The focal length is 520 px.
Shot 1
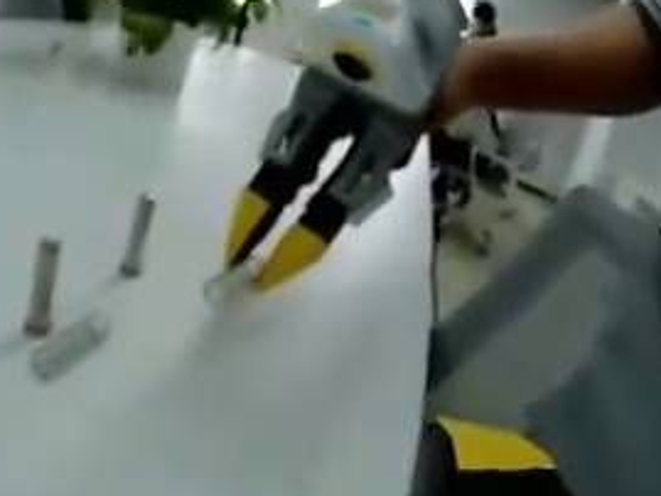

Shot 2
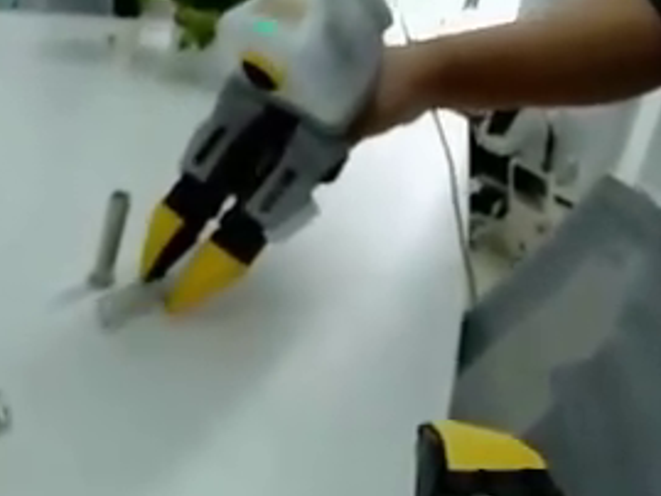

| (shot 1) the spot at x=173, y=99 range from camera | 0.815 m. |
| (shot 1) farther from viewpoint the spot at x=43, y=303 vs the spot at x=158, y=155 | The spot at x=158, y=155. |
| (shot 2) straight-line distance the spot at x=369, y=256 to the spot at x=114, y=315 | 0.251 m. |
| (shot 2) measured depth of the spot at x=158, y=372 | 0.243 m. |
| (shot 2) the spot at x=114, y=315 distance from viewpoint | 0.265 m. |
